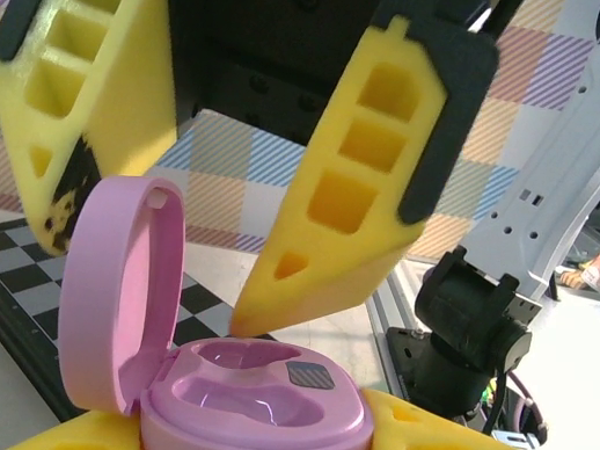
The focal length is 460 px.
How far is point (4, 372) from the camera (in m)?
0.388
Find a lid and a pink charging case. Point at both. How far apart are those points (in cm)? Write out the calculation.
Lid: at (124, 249), depth ≈ 6.0 cm
Pink charging case: at (257, 425), depth ≈ 6.4 cm
Difference in the image plane ≈ 3.0 cm
Depth difference = 6.4 − 6.0 = 0.4 cm
Distance = √(difference in the image plane² + depth difference²) = √(3.0² + 0.4²) = 3.0 cm
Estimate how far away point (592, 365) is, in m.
0.542
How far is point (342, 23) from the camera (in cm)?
11.2
